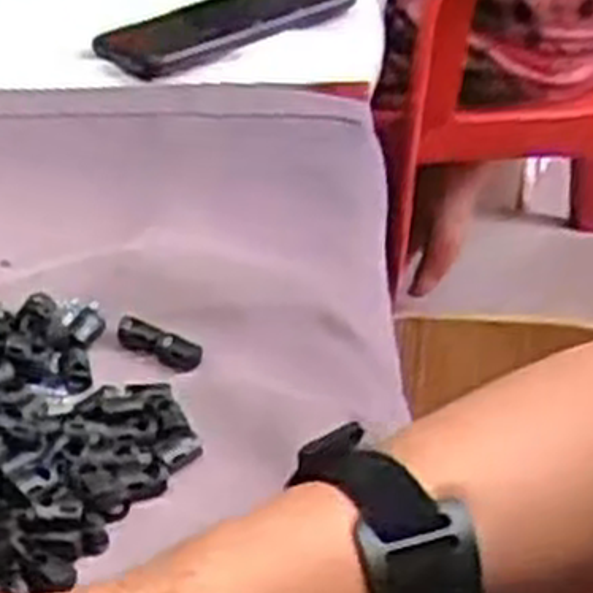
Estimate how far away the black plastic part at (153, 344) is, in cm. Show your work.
Edges: (117, 325), (201, 363)
Actual size ~ 4.1 cm
Apparent size = sqrt((201 - 117)**2 + (363 - 325)**2) = 92 px
Focal length ~ 1230 px
Distance from the camera = focal length * actual size / apparent size = 1230 * 4.1 / 92 = 54.8 cm
